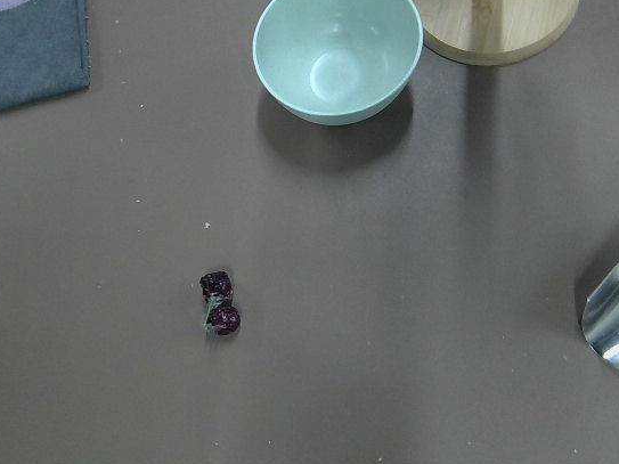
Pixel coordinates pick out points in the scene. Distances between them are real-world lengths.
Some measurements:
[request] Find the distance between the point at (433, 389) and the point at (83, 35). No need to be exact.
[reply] About 458 mm.
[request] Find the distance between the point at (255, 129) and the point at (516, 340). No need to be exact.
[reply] About 273 mm.
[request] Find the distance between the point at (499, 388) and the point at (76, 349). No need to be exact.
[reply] About 336 mm.
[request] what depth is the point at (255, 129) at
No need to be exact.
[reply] About 466 mm.
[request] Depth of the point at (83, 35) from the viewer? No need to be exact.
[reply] About 514 mm.
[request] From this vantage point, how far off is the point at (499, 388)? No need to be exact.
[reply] About 384 mm.
